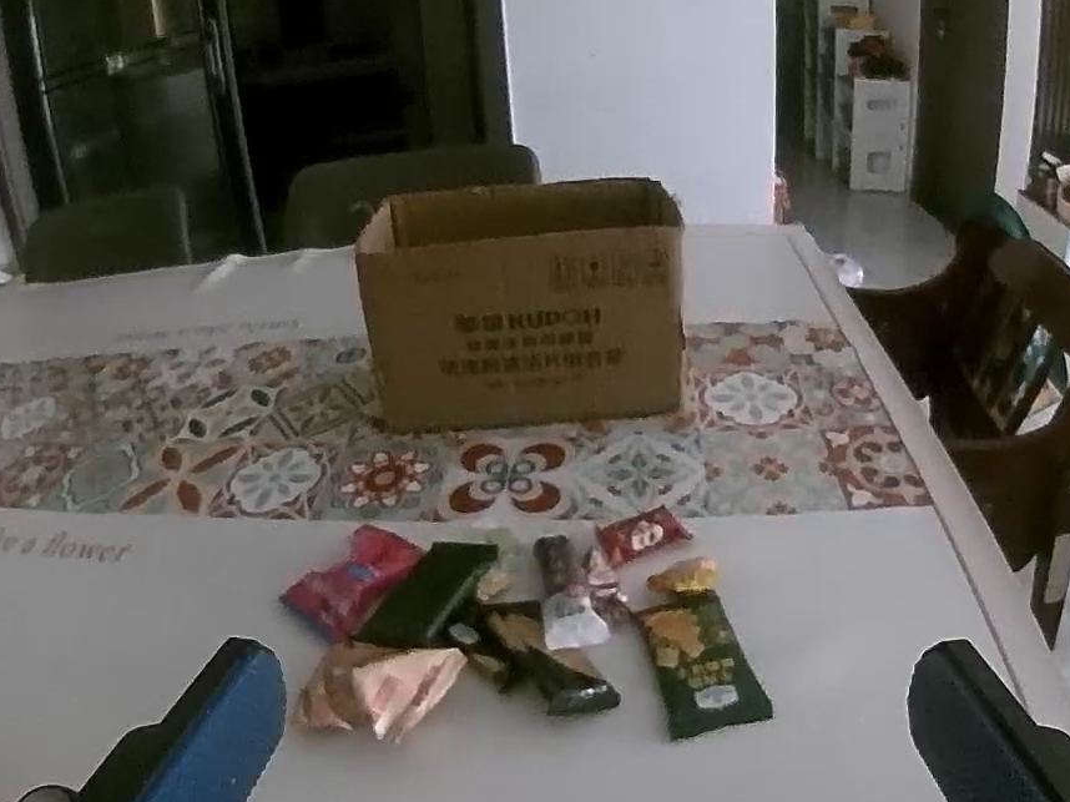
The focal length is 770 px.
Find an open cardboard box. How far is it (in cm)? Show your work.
Location: (520, 306)
Endpoints: (364, 317), (683, 294)
Size in the image = sqrt((683 - 364)^2 + (317 - 294)^2) = 320 px
True size ≈ 22.3 cm
Depth = focal length * true size / size in the image = 770 * 22.3 / 320 = 53.7 cm
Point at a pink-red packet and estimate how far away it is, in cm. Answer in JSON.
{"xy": [351, 580], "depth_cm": 41.6}
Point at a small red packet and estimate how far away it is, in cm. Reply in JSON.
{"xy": [645, 541], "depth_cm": 44.5}
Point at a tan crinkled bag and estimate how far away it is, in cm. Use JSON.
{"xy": [383, 685], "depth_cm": 33.4}
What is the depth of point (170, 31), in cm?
156.8
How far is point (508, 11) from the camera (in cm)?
147.1
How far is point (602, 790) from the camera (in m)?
0.318
